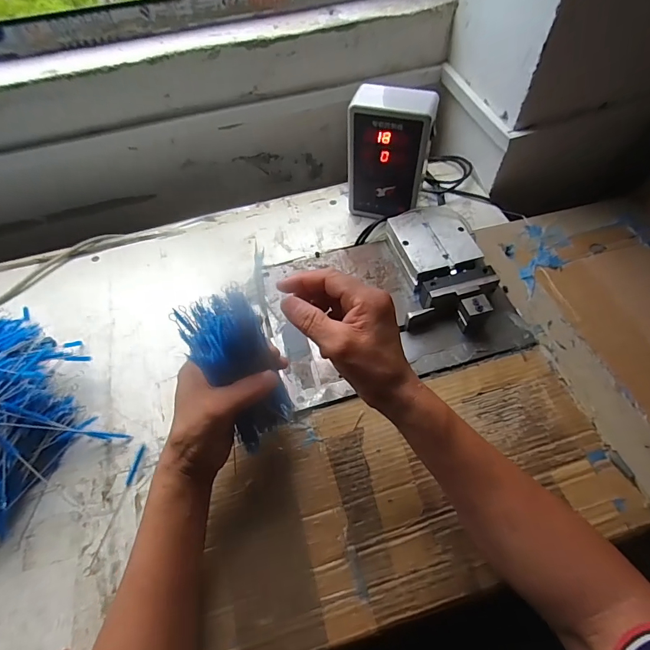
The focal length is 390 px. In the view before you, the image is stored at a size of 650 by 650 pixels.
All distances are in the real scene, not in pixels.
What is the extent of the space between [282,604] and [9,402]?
335 mm

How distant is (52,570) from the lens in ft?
1.264

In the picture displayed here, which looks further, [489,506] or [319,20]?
[319,20]

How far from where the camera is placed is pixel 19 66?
21.85 inches

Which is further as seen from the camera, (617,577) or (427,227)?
(427,227)

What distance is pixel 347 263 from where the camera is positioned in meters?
0.573

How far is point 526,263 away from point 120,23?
68.0 centimetres

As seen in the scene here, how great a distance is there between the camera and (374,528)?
39.0 cm

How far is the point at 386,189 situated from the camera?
0.591 meters

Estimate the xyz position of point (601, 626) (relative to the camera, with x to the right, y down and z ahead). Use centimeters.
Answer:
(19.7, 21.5, 27.9)

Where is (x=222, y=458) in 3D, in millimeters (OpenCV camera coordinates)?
(-98, 128, 375)

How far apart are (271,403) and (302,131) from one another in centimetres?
54.1

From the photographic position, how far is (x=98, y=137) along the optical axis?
61.4 centimetres

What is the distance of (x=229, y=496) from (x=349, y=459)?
132mm

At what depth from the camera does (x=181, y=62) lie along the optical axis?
1.880 ft

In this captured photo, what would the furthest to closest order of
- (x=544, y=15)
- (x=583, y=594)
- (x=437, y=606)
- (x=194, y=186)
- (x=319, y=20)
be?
1. (x=194, y=186)
2. (x=319, y=20)
3. (x=544, y=15)
4. (x=437, y=606)
5. (x=583, y=594)

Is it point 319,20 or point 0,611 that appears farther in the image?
point 319,20

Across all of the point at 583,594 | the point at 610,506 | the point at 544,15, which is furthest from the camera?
the point at 544,15

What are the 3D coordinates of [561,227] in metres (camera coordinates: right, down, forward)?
(0.370, -0.152, 0.615)

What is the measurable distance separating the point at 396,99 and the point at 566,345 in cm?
37.6

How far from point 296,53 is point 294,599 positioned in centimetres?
71.5

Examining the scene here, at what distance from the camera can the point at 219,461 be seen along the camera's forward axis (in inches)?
14.65

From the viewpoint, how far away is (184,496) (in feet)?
1.107
